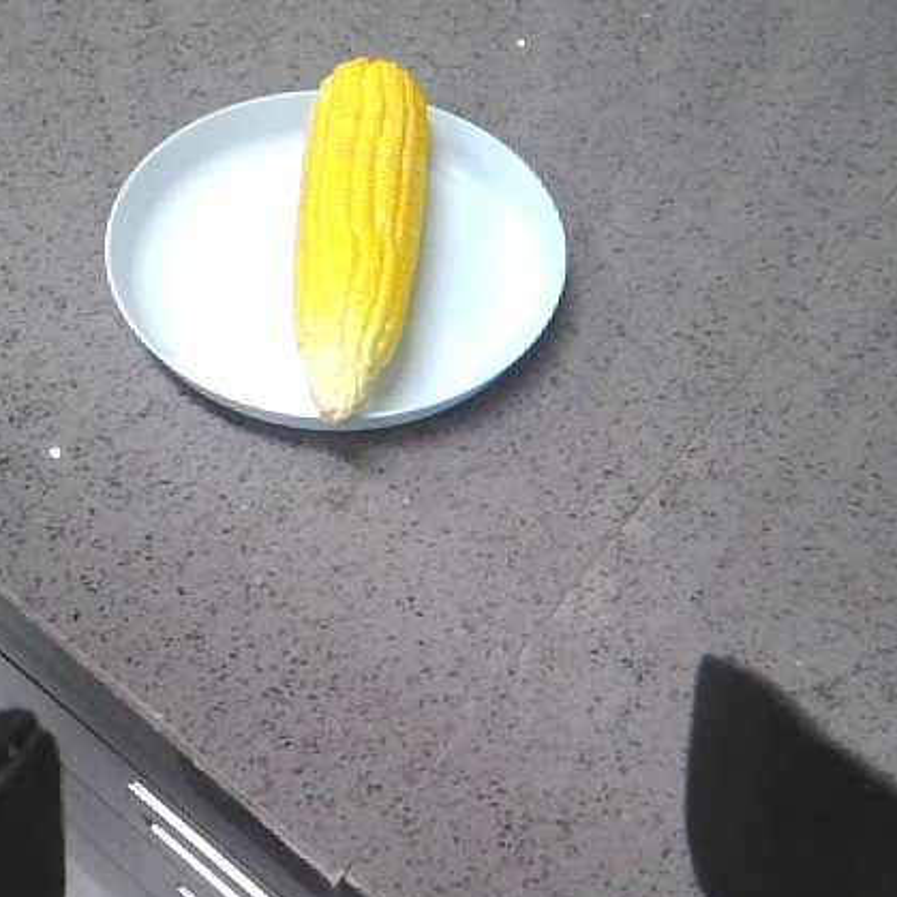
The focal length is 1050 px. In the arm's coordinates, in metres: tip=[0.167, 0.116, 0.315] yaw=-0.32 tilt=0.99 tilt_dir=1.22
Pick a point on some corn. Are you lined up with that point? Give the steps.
Corn: at (362, 223)
Spot straight below the gripper: below the image
Offset right in the image ≈ 0.003 m
Offset up in the image ≈ 0.263 m
Image right, in the arm's axes = (cos(yaw), sin(yaw)) = (cos(-0.32), sin(-0.32)) = (0.949, -0.315)
Image up, in the arm's axes = (-sin(yaw), cos(yaw)) = (0.315, 0.949)
Move = offset right × image right + offset up × image up = 0.003 × (0.949, -0.315) + 0.263 × (0.315, 0.949) = (0.086, 0.249) m
Target = tip + move = (0.167, 0.116) + (0.086, 0.249) = (0.253, 0.365) m
Length of the move = √(0.086² + 0.249²) = 0.263 m
Lined up (within 0.02 m)? 0.263 ≥ 0.02, so no
